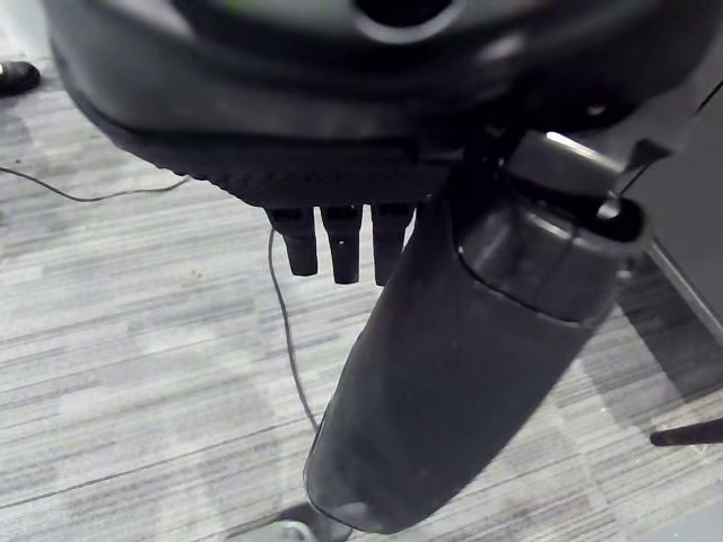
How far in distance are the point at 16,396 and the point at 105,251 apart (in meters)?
0.315

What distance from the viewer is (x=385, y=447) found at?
0.281 feet

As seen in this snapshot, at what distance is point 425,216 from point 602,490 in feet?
2.509

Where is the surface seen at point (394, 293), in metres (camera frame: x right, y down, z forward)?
(0.003, 0.001, 0.075)

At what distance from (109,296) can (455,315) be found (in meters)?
0.840

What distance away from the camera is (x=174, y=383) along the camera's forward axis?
2.031 feet

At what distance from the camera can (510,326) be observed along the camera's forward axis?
0.062 meters

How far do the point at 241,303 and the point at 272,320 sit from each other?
0.076 meters

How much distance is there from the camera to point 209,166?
0.200 feet

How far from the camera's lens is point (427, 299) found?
6.7 centimetres

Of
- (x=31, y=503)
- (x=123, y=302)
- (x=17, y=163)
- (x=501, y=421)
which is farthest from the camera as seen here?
(x=17, y=163)

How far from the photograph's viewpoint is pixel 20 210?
0.775 metres

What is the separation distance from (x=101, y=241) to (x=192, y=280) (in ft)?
0.781

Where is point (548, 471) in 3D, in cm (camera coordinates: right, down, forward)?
(30.5, 33.4, 61.8)

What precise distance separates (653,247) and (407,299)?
0.577 m

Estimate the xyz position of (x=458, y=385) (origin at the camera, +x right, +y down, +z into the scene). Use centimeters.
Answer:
(1.6, 2.0, 7.1)

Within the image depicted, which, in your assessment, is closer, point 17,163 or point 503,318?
point 503,318

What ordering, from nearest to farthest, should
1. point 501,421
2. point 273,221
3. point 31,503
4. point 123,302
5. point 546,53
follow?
point 546,53 < point 501,421 < point 273,221 < point 31,503 < point 123,302

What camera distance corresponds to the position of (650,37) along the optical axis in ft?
0.137

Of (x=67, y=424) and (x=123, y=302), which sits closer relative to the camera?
(x=67, y=424)

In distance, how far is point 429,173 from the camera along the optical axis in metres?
0.067

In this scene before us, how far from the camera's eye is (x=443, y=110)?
0.170 feet

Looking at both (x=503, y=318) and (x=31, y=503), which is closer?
(x=503, y=318)
